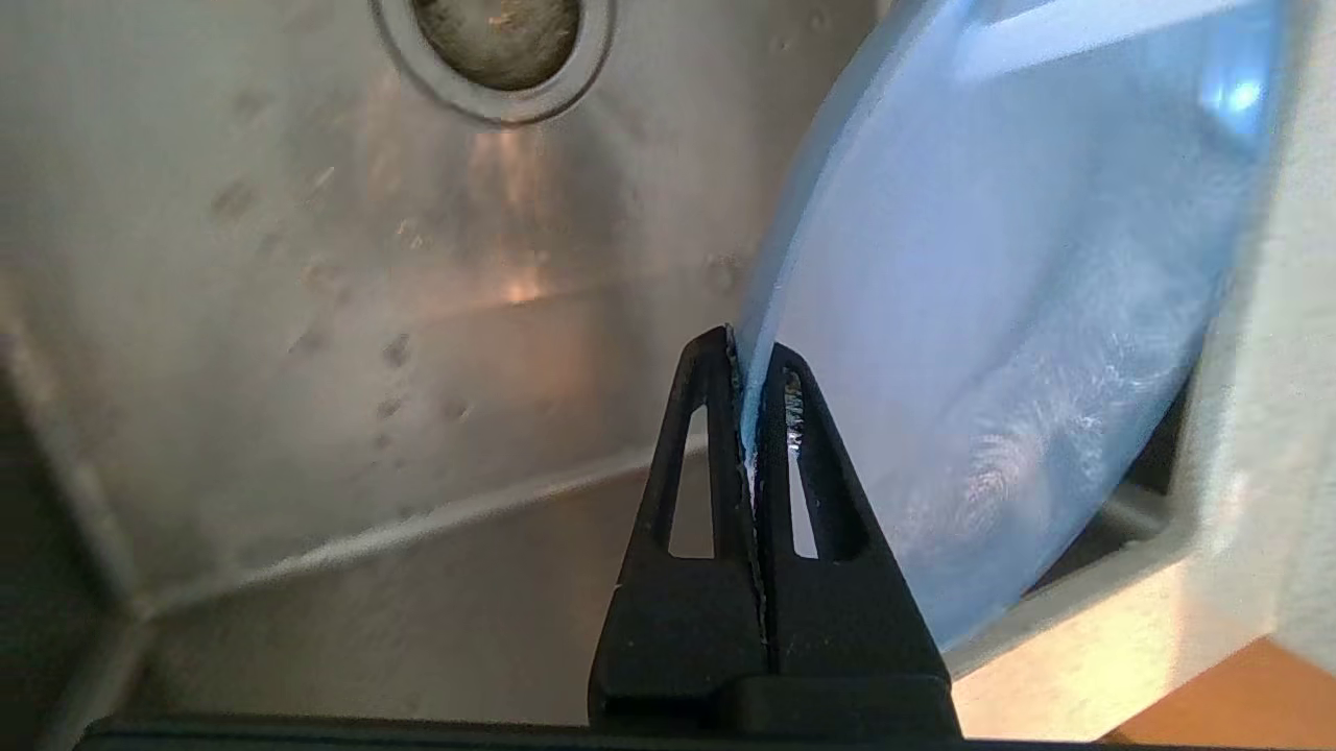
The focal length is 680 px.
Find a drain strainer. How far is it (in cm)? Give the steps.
Location: (503, 55)
Edge pixels: (399, 62), (601, 62)
Span in pixels = 601 - 399 = 202 px
Physical span: about 10.4 cm
Distance = focal length * physical span / span in pixels = 680 * 10.4 / 202 = 35.0 cm
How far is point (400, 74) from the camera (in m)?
0.34
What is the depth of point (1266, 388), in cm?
32.4
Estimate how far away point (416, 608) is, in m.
0.33
